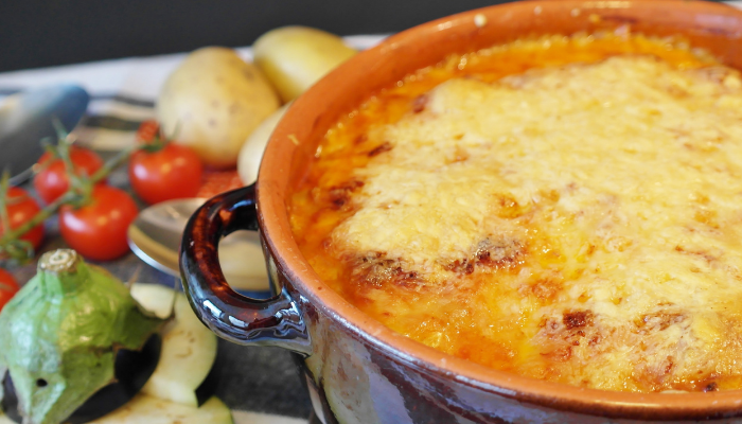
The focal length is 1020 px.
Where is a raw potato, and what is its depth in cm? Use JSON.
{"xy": [215, 104], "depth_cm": 50.5}
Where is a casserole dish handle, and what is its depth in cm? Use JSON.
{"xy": [216, 288], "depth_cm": 32.1}
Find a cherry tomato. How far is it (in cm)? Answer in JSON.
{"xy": [163, 170], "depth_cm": 47.9}
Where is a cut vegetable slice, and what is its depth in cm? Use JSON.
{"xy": [177, 347], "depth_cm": 39.2}
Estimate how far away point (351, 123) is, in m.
0.399
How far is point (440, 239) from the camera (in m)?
0.336
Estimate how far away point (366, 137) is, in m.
0.389
